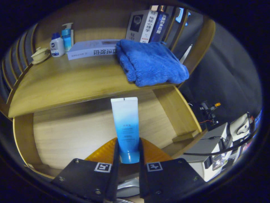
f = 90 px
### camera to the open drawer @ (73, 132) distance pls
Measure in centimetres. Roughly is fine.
About 20 centimetres.

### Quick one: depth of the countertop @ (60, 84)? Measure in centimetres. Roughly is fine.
The countertop @ (60, 84) sits about 16 centimetres away.

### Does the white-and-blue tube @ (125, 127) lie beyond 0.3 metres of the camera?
no

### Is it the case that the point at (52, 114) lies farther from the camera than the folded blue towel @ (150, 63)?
yes

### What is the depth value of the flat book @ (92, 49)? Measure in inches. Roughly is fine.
It's 9 inches away.

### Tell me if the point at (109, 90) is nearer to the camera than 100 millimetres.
no

